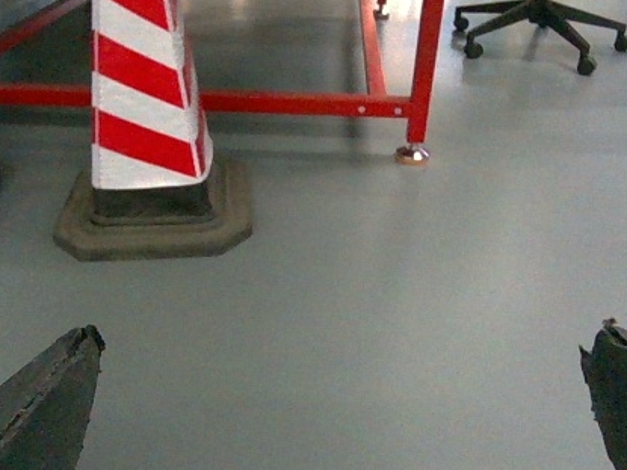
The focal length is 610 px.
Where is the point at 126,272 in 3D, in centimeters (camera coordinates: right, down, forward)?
(-32.8, 6.6, 104.9)

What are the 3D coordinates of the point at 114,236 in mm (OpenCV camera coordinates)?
(-363, 3, 1084)

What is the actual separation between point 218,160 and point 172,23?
0.390 m

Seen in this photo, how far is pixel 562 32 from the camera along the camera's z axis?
204.7cm

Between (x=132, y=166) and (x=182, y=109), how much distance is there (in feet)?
0.458

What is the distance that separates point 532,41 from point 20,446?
2.494m

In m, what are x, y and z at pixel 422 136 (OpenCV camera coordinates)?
(0.248, -0.227, 1.400)

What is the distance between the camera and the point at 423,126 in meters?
1.386

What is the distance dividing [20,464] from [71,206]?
117.2 cm

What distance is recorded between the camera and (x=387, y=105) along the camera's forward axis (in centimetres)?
135.8

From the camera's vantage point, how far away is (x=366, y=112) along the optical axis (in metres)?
1.364

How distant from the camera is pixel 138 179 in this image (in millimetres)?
1082

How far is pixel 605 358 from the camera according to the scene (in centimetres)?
9.6

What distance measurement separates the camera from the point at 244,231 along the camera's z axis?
113.1 cm

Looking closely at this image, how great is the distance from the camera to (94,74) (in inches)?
39.14

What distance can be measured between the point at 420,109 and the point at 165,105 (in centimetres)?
59.4

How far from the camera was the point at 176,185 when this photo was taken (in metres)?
1.098
